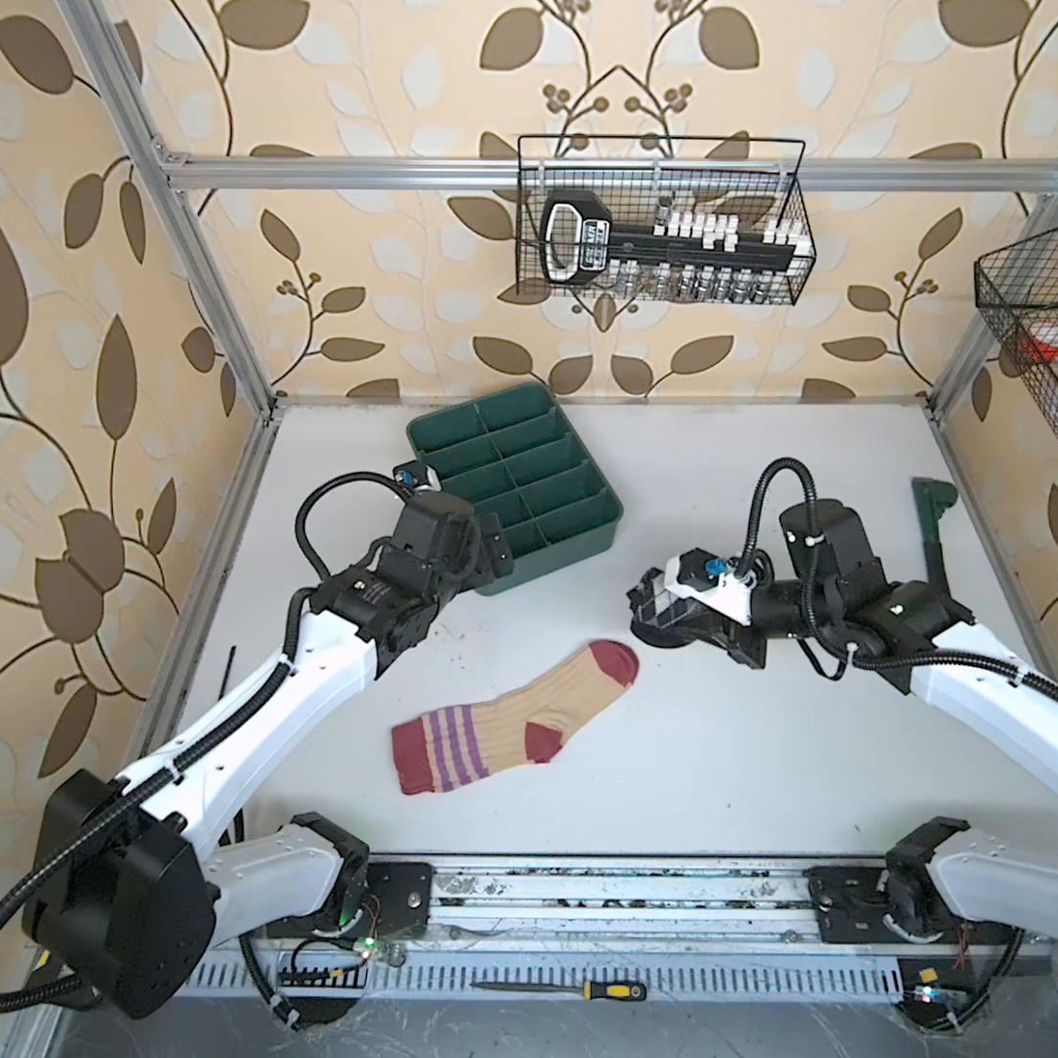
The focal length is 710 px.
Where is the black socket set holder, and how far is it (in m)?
(580, 242), 0.851 m
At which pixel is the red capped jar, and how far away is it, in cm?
(1050, 343), 81.7 cm
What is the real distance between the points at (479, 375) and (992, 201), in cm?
80.0
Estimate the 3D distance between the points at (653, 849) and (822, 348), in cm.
80.8
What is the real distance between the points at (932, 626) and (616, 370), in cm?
75.6
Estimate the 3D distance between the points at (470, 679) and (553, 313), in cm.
56.9
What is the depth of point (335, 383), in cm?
124.2
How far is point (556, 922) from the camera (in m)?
0.741
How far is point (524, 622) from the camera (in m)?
0.974
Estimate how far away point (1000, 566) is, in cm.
107.3
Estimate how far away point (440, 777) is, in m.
0.829
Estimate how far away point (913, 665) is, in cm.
54.0
